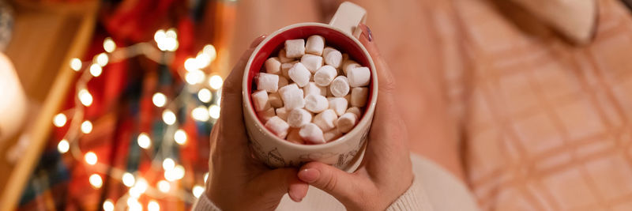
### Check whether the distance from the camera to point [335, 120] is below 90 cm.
yes

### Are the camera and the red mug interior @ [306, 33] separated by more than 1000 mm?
no

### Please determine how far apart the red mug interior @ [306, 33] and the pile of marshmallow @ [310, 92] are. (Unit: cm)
roughly 4.7 cm

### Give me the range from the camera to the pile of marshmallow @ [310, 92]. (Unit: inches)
roughly 15.6 in

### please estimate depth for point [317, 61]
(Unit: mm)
roughly 402 mm

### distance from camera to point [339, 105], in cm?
roughly 39.1 cm

